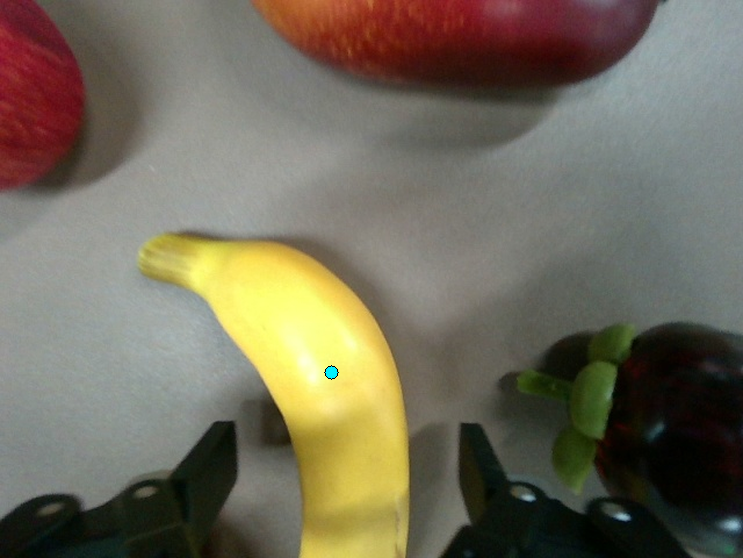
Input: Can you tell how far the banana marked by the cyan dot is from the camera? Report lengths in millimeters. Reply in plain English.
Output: It's roughly 127mm from the lens.
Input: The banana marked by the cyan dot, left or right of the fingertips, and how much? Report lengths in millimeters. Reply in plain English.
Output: Something like 2mm left.
